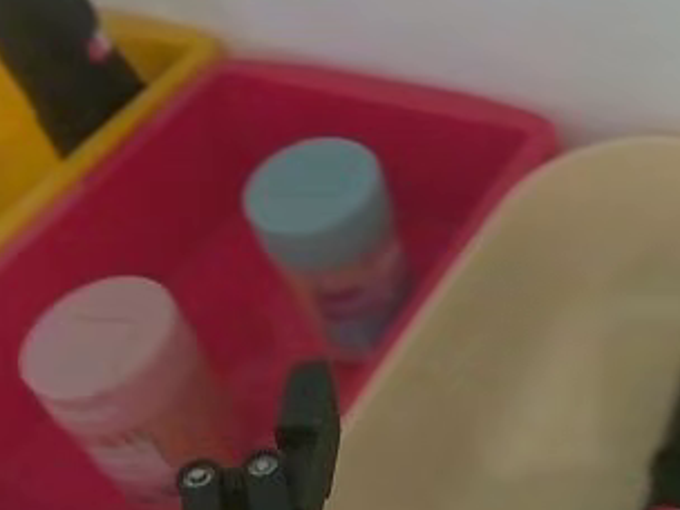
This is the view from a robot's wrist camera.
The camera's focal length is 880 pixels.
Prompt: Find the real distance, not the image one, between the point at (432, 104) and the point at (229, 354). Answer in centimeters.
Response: About 13.4 centimeters.

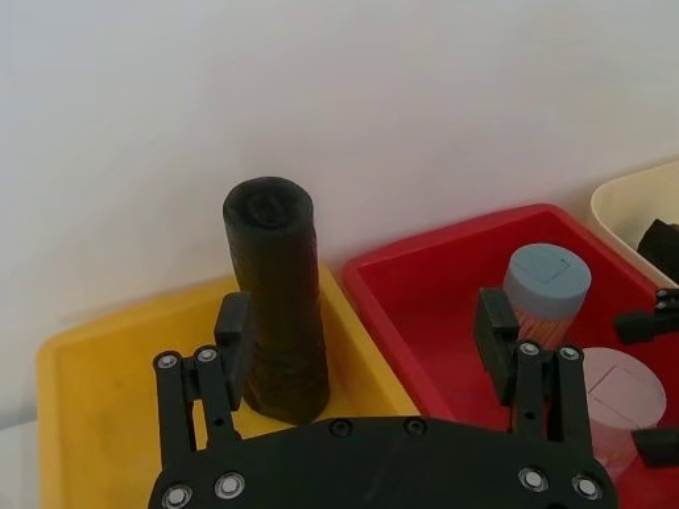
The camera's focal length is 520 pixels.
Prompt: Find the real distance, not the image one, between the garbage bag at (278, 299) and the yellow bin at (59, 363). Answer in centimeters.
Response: About 15.0 centimeters.

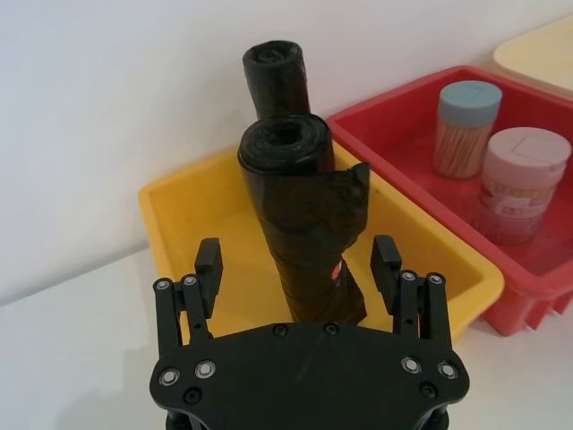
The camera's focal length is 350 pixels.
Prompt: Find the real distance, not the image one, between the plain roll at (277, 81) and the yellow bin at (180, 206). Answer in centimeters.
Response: About 16.6 centimeters.

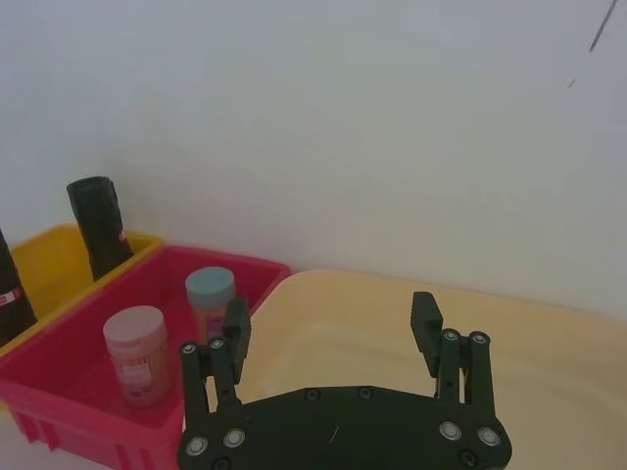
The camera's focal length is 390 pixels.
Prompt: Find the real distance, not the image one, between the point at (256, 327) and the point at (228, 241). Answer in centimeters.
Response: About 15.4 centimeters.

